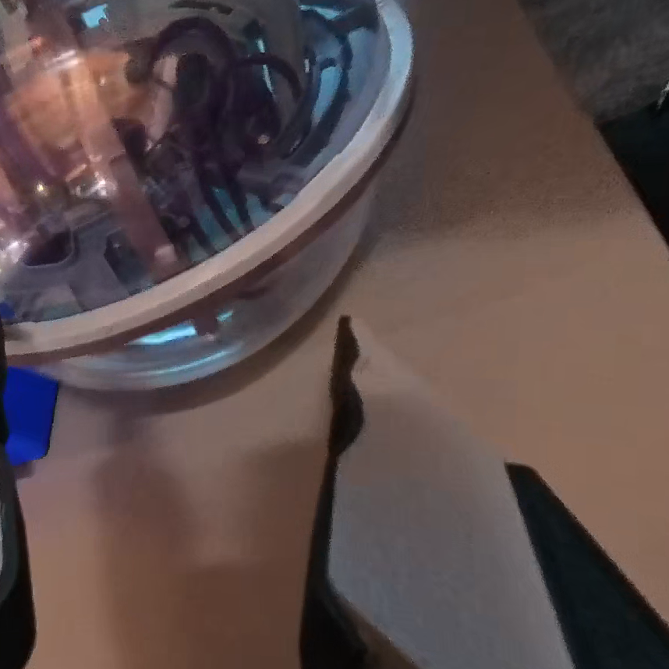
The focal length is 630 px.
Out of pixel column 462, row 656 and pixel column 169, row 481, which is closer in?
A: pixel column 169, row 481
B: pixel column 462, row 656
B
What's the z-distance of pixel column 178, row 379 from the camera?
A: 18 cm
B: 8 cm
C: 2 cm
D: 4 cm
A
Estimate depth: pixel column 328, row 419.
A: 21 cm
B: 13 cm
A
Tell me by how much pixel column 264, row 189 is farther from the camera than pixel column 459, row 571.
A: 4 cm
B: 7 cm
C: 18 cm
D: 11 cm
B
depth from camera for pixel column 535, row 246
A: 21 cm
B: 10 cm
A
